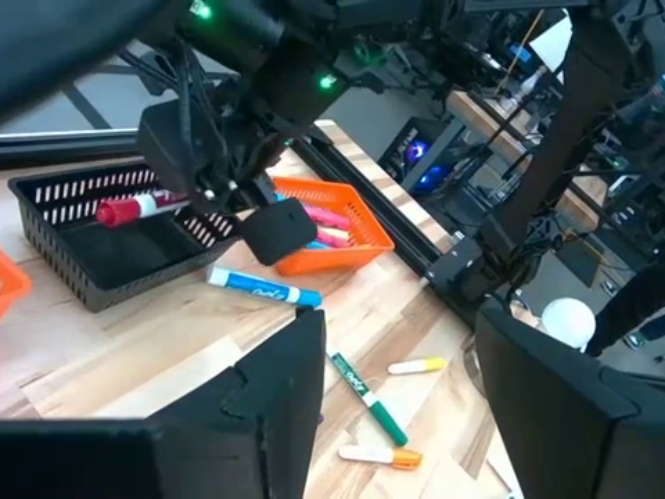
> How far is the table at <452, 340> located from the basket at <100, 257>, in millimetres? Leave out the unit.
416
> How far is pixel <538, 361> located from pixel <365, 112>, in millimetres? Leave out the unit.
3542
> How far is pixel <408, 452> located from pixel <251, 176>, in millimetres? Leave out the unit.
279
